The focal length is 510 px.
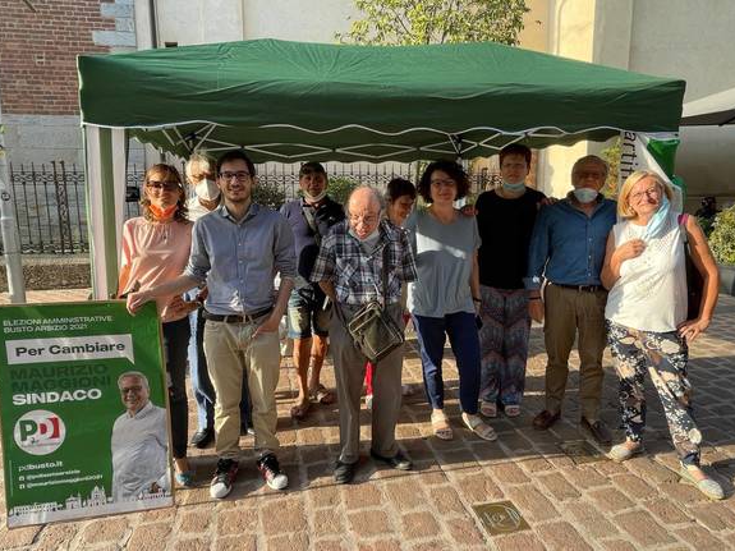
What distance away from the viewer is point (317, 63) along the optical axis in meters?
3.31

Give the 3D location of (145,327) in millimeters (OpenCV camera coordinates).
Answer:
(-1180, 278, 2707)

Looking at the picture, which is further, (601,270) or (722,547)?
(601,270)

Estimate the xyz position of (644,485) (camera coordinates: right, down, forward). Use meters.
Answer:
(1.66, 1.25, 3.08)

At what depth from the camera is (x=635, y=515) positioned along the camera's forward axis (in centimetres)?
280

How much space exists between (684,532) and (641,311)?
117 cm

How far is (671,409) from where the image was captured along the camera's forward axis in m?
3.05

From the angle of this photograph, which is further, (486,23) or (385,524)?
(486,23)

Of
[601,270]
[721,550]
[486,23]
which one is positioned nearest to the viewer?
[721,550]

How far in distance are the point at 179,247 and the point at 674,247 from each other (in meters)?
2.83

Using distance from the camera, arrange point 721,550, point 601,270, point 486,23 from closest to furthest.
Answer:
point 721,550 → point 601,270 → point 486,23

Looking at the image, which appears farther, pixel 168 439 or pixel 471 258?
pixel 471 258

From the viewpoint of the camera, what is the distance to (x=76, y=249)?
9.64 m

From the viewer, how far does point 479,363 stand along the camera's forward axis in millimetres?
3625

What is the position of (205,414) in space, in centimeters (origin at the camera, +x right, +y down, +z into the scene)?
(-113, 97, 357)

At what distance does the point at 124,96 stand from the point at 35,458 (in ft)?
6.36

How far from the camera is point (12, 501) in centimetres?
261

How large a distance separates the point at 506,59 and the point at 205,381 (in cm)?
307

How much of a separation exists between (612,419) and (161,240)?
3.46 meters

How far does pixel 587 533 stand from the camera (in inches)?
105

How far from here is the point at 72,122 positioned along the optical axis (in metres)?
11.7

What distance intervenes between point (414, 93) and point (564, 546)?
101 inches

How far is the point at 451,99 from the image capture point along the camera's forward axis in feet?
10.1
